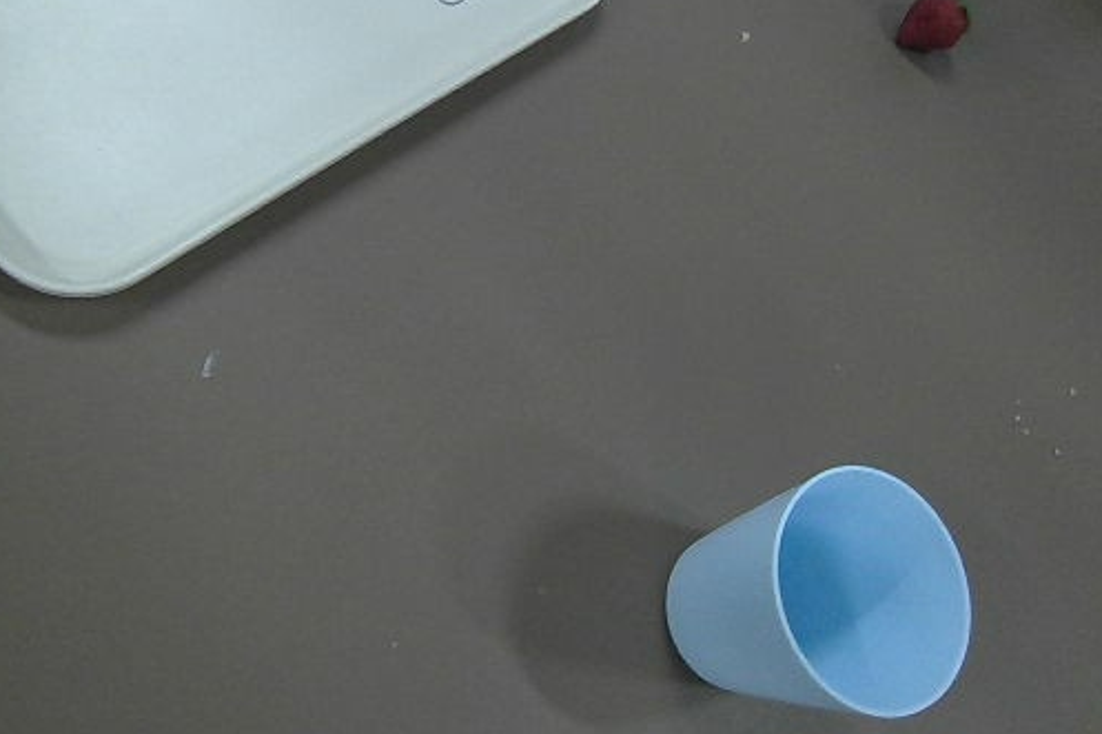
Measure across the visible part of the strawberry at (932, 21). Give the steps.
True size ≈ 3.0 cm
Edges: (910, 7), (958, 39)
Size in pixels = √((958 − 910)² + (39 − 7)²) = 58 px
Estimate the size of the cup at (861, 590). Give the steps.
True size ≈ 9.7 cm
Edges: (678, 560), (969, 608)
Size in pixels = √((969 − 678)² + (608 − 560)²) = 295 px
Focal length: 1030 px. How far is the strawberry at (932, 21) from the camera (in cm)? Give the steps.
Depth = focal length × true size ÷ size in pixels = 1030 × 3.0 ÷ 58 = 53.3 cm
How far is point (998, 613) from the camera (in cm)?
44.1
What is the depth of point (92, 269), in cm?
35.1
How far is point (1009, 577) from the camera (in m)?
0.45
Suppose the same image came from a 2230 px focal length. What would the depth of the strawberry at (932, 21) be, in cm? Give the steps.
Depth = focal length × true size ÷ size in pixels = 2230 × 3.0 ÷ 58 = 115.3 cm
